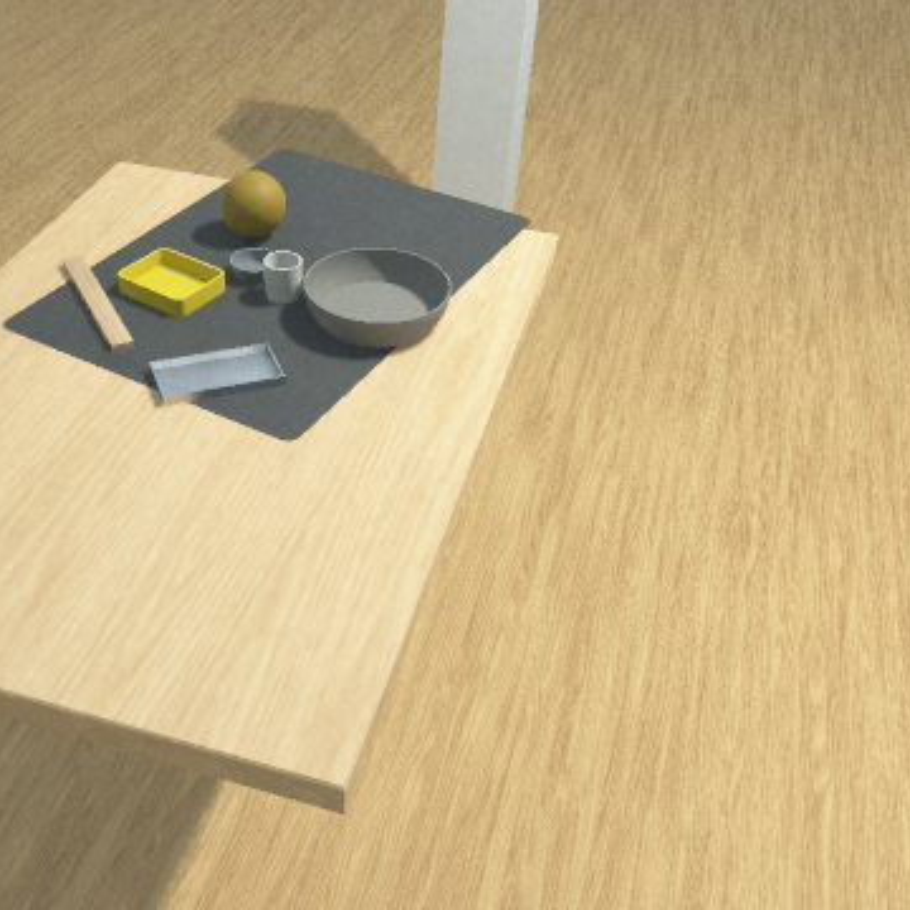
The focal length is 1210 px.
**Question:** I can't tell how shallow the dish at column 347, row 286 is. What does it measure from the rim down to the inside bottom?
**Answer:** 3.3 centimeters.

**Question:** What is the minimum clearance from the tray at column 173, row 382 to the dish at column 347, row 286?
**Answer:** 5.8 centimeters.

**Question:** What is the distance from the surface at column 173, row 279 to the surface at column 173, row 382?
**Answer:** 19.1 centimeters.

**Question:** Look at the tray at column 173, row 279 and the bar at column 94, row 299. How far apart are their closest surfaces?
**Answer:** 1.9 centimeters.

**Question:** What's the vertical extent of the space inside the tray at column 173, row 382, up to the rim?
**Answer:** 0.8 centimeters.

